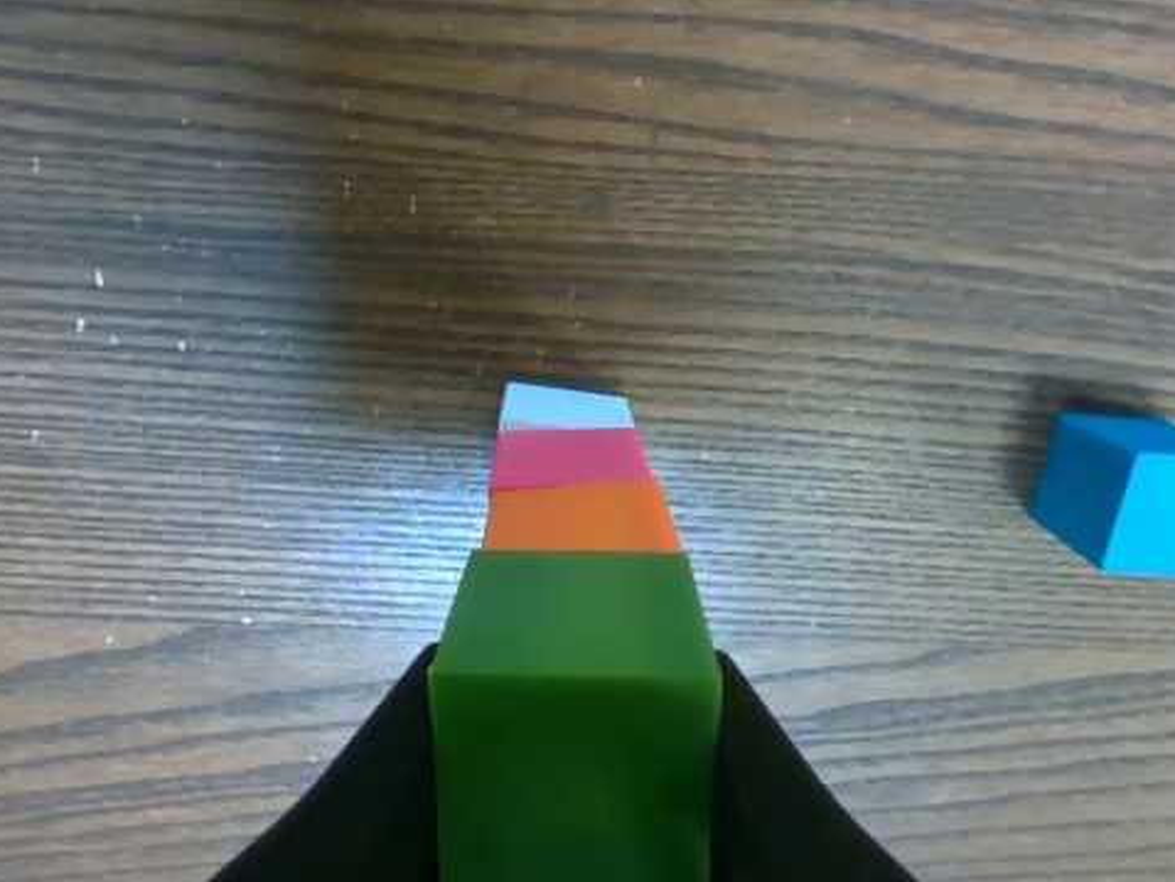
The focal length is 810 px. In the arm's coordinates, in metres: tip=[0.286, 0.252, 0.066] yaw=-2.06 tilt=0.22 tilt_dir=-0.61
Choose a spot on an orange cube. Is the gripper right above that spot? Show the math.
Orange cube: pixel (576, 517)
Spot straight below the gripper: (574, 695)
Error right in the picture ≈ 0.000 m
Error up in the picture ≈ 0.019 m
Picture right, in the arm's axes = (cos(yaw), sin(yaw)) = (cos(-2.06), sin(-2.06)) = (-0.470, -0.883)
Picture up, in the arm's axes = (-sin(yaw), cos(yaw)) = (0.883, -0.470)
Move = error right × picture right + error up × picture up = 0.000 × (-0.470, -0.883) + 0.019 × (0.883, -0.470) = (0.017, -0.009) m
Goal = tip + move = (0.286, 0.252) + (0.017, -0.009) = (0.303, 0.243) m
Length of the move = √(0.017² + (-0.009)²) = 0.019 m
Lined up (within 0.02 m)? 0.019 < 0.02, so yes
